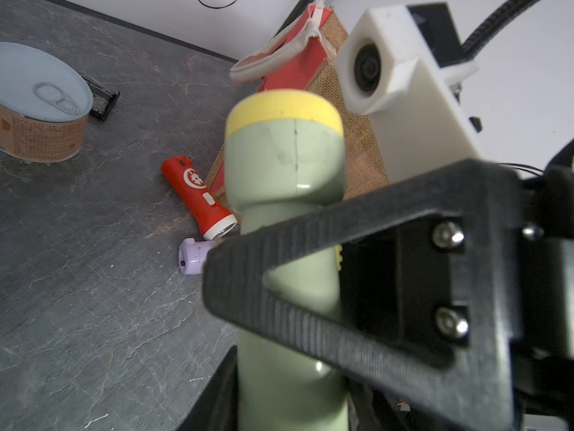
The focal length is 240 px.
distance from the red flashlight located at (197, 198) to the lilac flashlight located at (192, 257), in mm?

77 mm

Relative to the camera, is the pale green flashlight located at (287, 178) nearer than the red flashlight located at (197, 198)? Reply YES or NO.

YES

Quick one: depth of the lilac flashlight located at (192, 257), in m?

0.281 m

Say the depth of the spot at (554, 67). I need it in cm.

39.9 cm

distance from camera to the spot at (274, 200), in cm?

7.4 cm

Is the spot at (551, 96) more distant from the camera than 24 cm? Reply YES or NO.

YES

